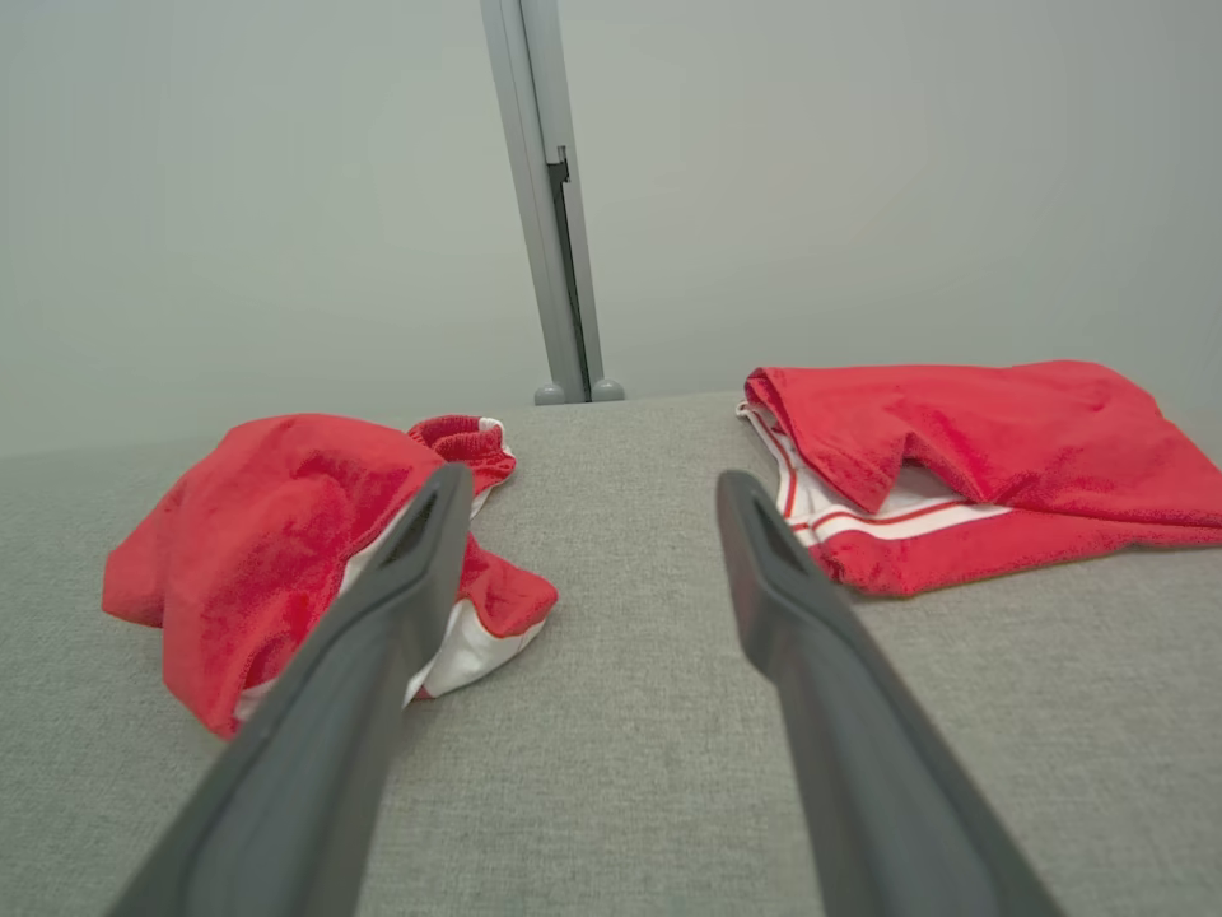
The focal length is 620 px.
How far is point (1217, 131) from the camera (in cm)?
52.9
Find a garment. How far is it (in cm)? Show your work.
Location: (969, 473)
Edge pixels: (781, 483), (1221, 473)
Apparent size = sqrt((1221 - 781)^2 + (483 - 473)^2) = 440 px
Real size: about 20.0 cm
Depth = focal length * real size / apparent size = 620 * 20.0 / 440 = 28.2 cm
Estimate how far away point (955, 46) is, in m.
0.526
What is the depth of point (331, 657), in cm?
6.9
